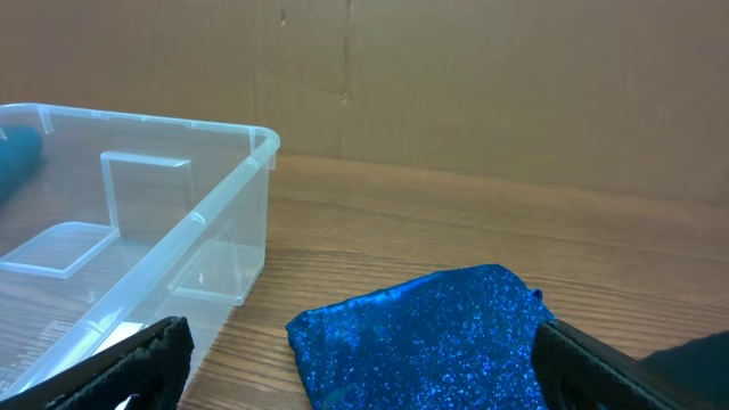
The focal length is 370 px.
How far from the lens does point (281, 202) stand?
500mm

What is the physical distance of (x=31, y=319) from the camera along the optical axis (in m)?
0.301

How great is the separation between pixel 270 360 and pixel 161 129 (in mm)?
243

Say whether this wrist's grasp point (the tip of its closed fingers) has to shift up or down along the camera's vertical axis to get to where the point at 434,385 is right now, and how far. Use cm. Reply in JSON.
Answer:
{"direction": "down", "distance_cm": 9.6}

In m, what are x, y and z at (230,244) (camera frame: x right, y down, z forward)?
(-0.102, 0.032, 0.288)

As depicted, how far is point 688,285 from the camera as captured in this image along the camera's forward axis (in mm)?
398

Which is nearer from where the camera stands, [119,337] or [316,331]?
[119,337]

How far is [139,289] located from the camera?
168 millimetres

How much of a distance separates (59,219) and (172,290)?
318mm

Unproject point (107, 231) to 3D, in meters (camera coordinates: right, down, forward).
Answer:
(-0.283, 0.032, 0.409)

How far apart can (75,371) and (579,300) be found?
1.345 ft

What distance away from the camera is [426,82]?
0.581 m

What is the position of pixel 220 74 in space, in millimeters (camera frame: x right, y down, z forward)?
(-236, -216, 616)

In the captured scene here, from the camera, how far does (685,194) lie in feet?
1.956

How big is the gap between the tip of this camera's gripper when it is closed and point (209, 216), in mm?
156

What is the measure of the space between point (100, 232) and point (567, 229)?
0.567m

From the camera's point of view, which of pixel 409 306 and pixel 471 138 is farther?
pixel 471 138

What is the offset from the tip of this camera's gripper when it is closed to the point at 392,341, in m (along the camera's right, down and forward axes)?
(0.025, 0.073, 0.194)

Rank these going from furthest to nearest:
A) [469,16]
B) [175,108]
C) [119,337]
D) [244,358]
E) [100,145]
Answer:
[175,108]
[469,16]
[100,145]
[244,358]
[119,337]

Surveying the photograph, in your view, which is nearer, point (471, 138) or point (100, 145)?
point (100, 145)

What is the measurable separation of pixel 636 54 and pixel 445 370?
0.534 m

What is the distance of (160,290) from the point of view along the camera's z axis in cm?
18.2

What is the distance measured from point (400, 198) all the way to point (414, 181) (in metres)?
0.066

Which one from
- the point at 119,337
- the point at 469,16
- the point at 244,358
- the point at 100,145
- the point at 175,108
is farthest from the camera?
the point at 175,108

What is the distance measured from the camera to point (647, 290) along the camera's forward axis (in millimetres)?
386

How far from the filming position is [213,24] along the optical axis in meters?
0.581

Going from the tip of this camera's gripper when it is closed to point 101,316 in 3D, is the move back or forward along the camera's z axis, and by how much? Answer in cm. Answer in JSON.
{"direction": "forward", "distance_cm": 5.7}
